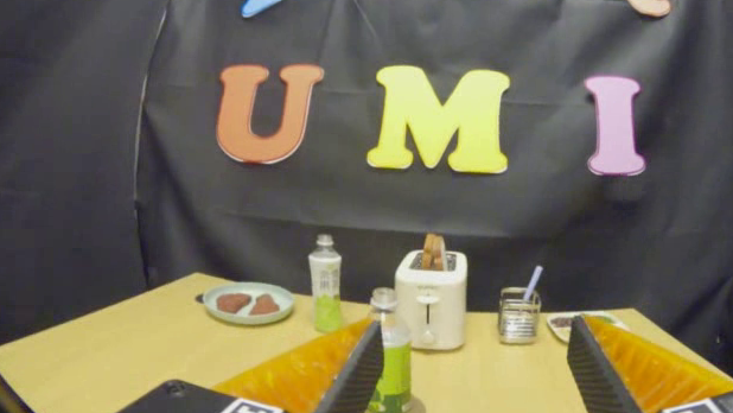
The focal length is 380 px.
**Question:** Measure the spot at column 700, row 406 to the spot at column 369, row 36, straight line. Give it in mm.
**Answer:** Around 1067 mm, point to point.

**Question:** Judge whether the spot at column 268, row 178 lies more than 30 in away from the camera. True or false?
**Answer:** True.

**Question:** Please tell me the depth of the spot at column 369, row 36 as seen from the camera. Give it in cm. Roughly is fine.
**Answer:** 94 cm or so.

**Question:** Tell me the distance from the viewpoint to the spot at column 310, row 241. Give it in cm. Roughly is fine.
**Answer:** Close to 98 cm.

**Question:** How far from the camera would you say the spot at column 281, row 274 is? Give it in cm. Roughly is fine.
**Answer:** Roughly 100 cm.

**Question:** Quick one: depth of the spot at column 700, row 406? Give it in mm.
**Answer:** Close to 52 mm.

